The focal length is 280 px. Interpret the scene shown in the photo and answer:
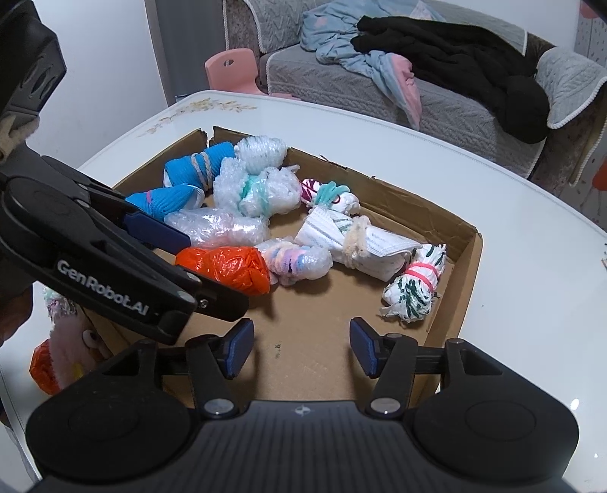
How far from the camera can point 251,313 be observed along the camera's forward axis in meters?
0.203

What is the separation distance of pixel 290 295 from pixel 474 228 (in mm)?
155

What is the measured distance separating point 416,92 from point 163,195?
2.990ft

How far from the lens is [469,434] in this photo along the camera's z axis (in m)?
0.039

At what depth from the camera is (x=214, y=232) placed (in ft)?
0.692

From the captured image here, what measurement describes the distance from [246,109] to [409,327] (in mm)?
438

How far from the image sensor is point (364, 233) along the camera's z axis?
19.5 cm

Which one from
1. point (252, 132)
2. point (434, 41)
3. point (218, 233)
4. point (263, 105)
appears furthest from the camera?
point (434, 41)

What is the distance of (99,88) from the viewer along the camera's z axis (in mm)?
835

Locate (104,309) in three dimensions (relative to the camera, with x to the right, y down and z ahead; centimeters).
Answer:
(-6.6, 1.6, 7.5)

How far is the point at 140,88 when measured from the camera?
1.016 metres

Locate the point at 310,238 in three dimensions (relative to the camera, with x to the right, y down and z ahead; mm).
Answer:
(5, -16, 209)

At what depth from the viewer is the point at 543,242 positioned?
0.796 feet

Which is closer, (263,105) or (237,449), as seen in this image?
(237,449)

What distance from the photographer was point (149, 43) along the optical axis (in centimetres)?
90.0

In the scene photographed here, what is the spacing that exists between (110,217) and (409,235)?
0.766 ft

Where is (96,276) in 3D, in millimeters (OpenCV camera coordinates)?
(-65, 5, 71)

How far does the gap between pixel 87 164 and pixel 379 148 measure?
49.5 centimetres

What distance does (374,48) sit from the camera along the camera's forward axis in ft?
2.665

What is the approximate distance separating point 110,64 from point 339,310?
56.04 inches

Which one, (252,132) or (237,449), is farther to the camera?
(252,132)

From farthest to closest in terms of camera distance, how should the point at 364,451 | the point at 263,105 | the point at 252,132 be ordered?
the point at 263,105, the point at 252,132, the point at 364,451

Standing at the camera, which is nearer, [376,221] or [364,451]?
[364,451]
